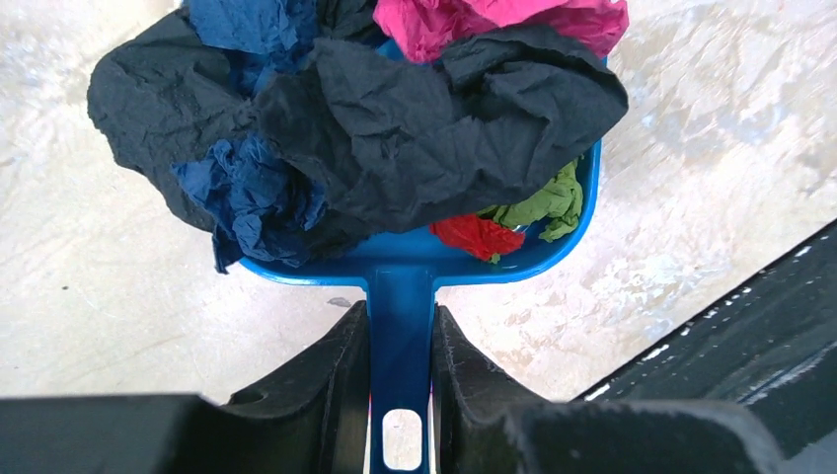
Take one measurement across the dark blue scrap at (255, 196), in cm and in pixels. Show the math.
Physical size ≈ 3.4 cm
Edges: (230, 141), (285, 263)
Apparent size = √((285 − 230)² + (263 − 141)²) = 134 px
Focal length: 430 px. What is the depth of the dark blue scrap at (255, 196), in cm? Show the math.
Distance from the camera = focal length × physical size / apparent size = 430 × 3.4 / 134 = 10.9 cm
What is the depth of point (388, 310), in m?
0.129
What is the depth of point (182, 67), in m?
0.113
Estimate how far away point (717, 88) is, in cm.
26.0
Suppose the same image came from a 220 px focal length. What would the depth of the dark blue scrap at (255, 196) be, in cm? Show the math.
Distance from the camera = focal length × physical size / apparent size = 220 × 3.4 / 134 = 5.6 cm
